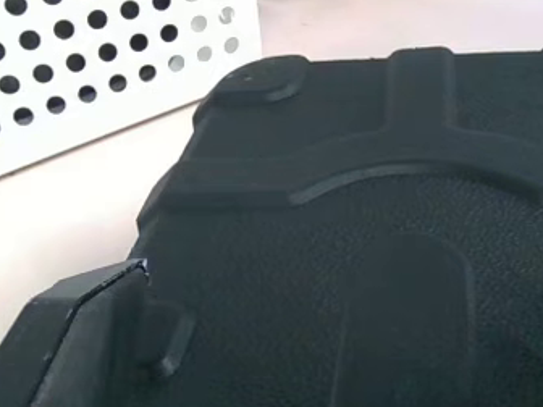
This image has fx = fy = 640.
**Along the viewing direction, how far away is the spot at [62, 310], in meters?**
0.076 meters

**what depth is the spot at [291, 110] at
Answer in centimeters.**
17.1 centimeters

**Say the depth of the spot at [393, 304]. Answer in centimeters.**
10.9 centimeters

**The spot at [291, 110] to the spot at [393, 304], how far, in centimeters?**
7.7 centimeters

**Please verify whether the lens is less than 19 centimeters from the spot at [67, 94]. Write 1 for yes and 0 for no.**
0

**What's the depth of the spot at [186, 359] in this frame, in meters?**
0.107 meters

